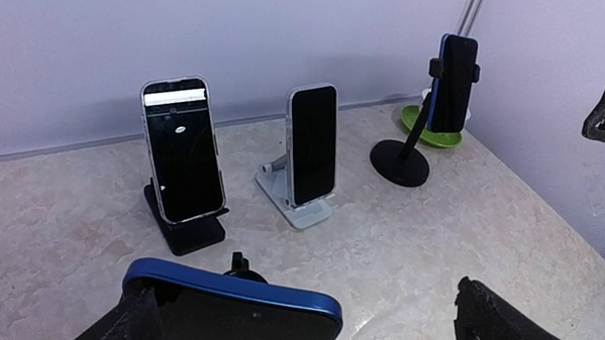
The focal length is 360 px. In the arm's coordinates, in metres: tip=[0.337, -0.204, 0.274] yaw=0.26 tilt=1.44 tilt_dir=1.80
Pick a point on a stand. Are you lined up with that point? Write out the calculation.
Stand: at (196, 234)
Going straight down, the gripper lands: below the image
Error right in the image ≈ -0.071 m
Error up in the image ≈ 0.215 m
Image right, in the arm's axes = (cos(yaw), sin(yaw)) = (cos(0.26), sin(0.26)) = (0.966, 0.257)
Image up, in the arm's axes = (-sin(yaw), cos(yaw)) = (-0.257, 0.966)
Move = error right × image right + error up × image up = -0.071 × (0.966, 0.257) + 0.215 × (-0.257, 0.966) = (-0.124, 0.189) m
Target = tip + move = (0.337, -0.204) + (-0.124, 0.189) = (0.213, -0.015) m
Length of the move = √((-0.124)² + 0.189²) = 0.226 m
Lined up (within 0.02 m)? 0.226 ≥ 0.02, so no
